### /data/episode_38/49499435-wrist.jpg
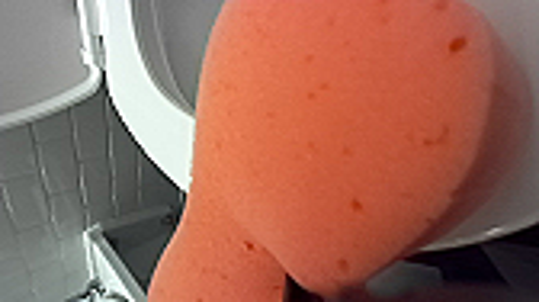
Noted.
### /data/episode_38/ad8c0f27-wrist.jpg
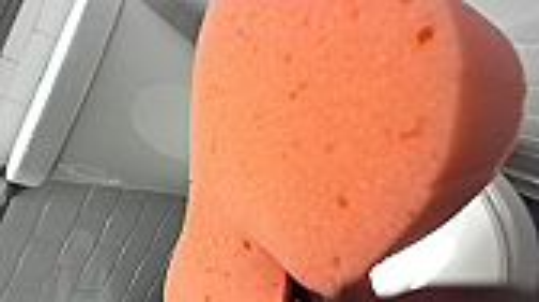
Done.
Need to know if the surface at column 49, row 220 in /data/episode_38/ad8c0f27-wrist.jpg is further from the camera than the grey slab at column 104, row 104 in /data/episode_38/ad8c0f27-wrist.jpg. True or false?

True.

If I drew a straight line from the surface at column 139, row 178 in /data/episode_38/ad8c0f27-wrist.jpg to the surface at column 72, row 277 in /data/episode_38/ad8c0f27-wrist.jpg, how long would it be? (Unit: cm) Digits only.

43.9

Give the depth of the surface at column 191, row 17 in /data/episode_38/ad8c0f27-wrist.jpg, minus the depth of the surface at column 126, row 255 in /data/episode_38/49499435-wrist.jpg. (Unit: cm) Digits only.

-24.1

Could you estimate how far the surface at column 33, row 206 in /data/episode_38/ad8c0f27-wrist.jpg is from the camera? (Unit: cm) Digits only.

68.3

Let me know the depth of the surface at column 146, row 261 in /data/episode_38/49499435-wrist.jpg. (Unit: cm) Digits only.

95.8

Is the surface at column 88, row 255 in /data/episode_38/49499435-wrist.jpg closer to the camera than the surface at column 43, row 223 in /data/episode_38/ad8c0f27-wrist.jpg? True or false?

False.

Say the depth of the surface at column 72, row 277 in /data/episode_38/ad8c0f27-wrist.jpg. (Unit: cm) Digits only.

79.6

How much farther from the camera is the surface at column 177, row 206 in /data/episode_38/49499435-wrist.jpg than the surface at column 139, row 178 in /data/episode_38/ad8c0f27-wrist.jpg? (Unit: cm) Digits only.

46.6

